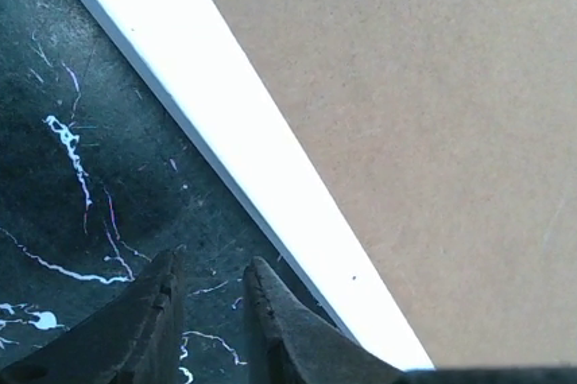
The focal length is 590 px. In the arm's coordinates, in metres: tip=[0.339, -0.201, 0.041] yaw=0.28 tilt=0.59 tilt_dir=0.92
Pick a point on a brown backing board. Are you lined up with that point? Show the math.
Brown backing board: pixel (518, 24)
Where the gripper would land: (174, 220)
Error right in the picture: about 0.125 m
Error up in the picture: about 0.042 m
Picture right, in the arm's axes = (cos(yaw), sin(yaw)) = (cos(0.28), sin(0.28)) = (0.961, 0.276)
Picture up, in the arm's axes = (-sin(yaw), cos(yaw)) = (-0.276, 0.961)
Move = error right * picture right + error up * picture up = 0.125 * (0.961, 0.276) + 0.042 * (-0.276, 0.961) = (0.109, 0.075) m
Goal = tip + move = (0.339, -0.201) + (0.109, 0.075) = (0.448, -0.126) m
Length of the move = sqrt(0.109^2 + 0.075^2) = 0.132 m
Lined up (within 0.02 m)? 0.132 >= 0.02, so no
